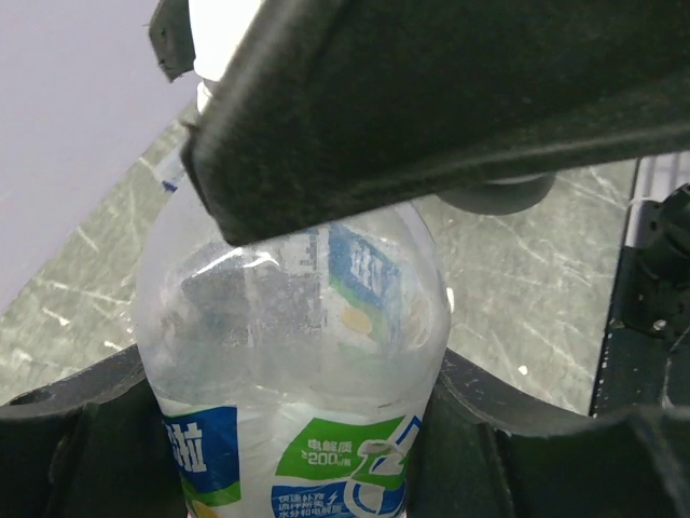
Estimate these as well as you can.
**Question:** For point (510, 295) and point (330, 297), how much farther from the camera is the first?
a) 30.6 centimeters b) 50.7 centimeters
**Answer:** b

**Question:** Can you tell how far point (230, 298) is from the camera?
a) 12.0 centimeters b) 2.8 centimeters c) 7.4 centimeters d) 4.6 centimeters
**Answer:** c

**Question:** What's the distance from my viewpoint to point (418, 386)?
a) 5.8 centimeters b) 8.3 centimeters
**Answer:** b

